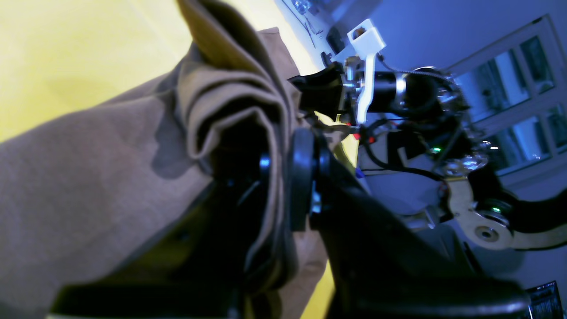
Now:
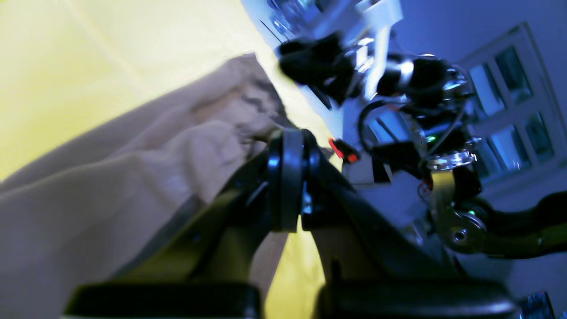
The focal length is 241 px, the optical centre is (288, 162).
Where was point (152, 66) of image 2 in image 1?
[183, 36]
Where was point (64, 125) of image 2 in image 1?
[111, 84]
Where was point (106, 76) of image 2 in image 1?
[144, 42]
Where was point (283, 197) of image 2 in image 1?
moved
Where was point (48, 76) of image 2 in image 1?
[96, 38]
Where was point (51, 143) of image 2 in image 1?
[102, 98]
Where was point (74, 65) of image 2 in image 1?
[116, 30]
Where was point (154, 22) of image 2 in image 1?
out of view
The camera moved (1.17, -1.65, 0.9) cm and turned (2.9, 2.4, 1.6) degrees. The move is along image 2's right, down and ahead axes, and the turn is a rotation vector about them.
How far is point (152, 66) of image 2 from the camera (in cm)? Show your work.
Match in image 1: (183, 36)
Lens distortion: small
With the camera's turn undone = (183, 36) rotated by (-2.9, -2.4, -1.6) degrees = (170, 52)
Disparity in x = 170 - 152 = 18 px
Pixels from centre = 170 - 288 = -118 px
Depth = (focal length × move right - pixels from centre × move ahead) / disparity = (241 × 1.17 - (-118) × 0.9) / 18 = (281.97 - (-106.2)) / 18 = 388.17 / 18 = 21.6 cm
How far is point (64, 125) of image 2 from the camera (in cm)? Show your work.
Match in image 1: (111, 84)
Lens distortion: small
With the camera's turn undone = (111, 84) rotated by (-2.9, -2.4, -1.6) degrees = (96, 100)
Disparity in x = 96 - 64 = 32 px
Pixels from centre = 96 - 288 = -192 px
Depth = (focal length × move right - pixels from centre × move ahead) / disparity = (241 × 1.17 - (-192) × 0.9) / 32 = (281.97 - (-172.8)) / 32 = 454.77 / 32 = 14.2 cm
